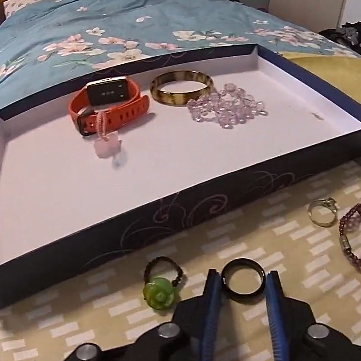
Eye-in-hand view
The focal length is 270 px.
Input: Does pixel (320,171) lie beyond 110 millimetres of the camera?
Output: yep
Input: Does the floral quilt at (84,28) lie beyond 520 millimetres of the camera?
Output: yep
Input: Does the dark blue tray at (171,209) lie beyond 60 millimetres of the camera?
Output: yep
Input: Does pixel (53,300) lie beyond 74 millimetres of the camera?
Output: yep
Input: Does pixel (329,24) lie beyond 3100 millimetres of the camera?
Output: nope
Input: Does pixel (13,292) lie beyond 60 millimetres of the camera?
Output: yep
